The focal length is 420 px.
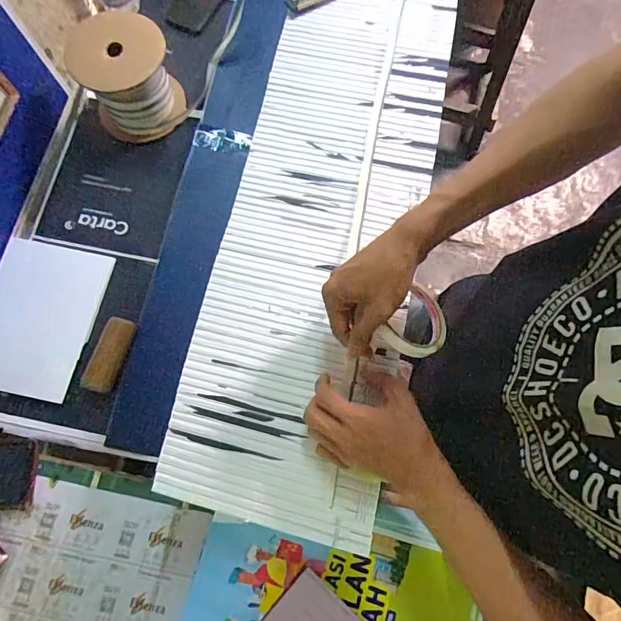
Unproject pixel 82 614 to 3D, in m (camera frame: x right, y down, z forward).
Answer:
(-0.282, 0.377, 0.524)

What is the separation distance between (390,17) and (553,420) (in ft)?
1.893

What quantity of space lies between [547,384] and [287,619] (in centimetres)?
37.5

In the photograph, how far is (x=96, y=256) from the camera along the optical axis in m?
0.688

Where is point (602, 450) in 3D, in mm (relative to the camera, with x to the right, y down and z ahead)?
(170, 82, 245)

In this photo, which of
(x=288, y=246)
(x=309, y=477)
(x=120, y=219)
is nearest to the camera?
(x=309, y=477)

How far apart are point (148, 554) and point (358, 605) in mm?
270

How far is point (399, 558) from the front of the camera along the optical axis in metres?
0.476

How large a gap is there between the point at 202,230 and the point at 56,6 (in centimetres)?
44.5

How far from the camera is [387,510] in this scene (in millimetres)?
498

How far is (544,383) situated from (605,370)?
0.049m

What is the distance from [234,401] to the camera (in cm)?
45.8

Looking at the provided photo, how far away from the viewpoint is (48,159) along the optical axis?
2.442 ft

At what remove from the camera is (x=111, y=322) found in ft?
2.018

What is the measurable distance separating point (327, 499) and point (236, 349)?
0.608 feet

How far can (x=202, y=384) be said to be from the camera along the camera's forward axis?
1.518 ft

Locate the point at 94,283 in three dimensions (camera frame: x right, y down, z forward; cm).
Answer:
(-34.1, -4.3, 67.4)

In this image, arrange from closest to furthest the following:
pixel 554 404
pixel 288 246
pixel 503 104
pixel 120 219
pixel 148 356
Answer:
pixel 554 404
pixel 288 246
pixel 148 356
pixel 120 219
pixel 503 104

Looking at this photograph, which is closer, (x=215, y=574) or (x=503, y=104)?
(x=215, y=574)

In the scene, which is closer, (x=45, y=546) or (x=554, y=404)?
(x=554, y=404)

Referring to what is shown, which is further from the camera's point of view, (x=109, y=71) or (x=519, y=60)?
(x=519, y=60)

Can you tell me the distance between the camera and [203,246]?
2.280 feet

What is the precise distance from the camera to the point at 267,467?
17.38 inches
